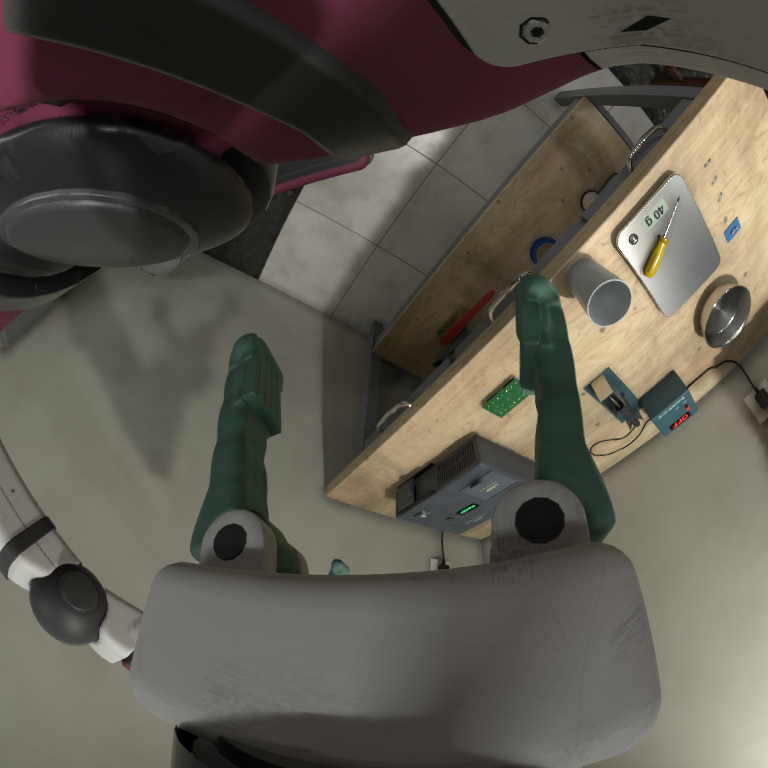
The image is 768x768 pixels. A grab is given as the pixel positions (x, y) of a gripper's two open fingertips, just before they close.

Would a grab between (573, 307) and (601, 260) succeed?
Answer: Yes

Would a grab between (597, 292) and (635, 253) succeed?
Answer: No

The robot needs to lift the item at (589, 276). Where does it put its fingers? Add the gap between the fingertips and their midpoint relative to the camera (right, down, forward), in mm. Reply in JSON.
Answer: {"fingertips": [[570, 297], [609, 261]], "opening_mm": 78, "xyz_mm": [282, -143, 387]}

